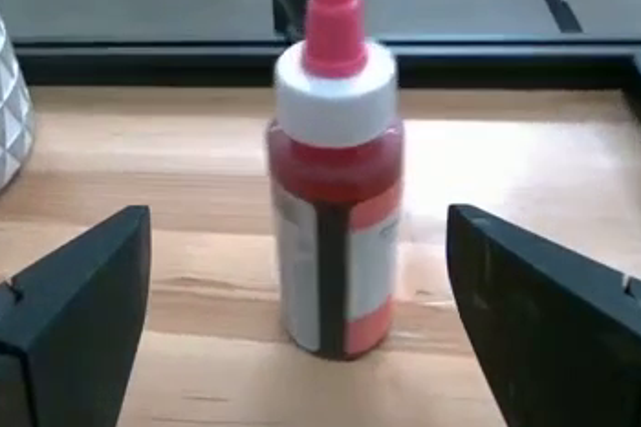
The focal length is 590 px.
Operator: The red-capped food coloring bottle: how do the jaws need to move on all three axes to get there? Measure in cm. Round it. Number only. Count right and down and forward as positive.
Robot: +1, -1, +3
